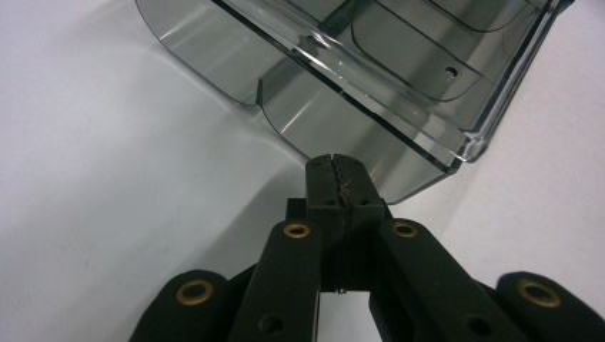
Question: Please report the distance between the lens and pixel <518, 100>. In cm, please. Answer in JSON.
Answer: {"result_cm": 15.4}

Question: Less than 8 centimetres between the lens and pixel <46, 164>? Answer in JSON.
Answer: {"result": false}

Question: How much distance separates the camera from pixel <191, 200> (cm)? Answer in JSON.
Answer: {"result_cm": 10.9}

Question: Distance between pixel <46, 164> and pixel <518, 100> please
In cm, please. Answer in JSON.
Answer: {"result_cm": 20.5}

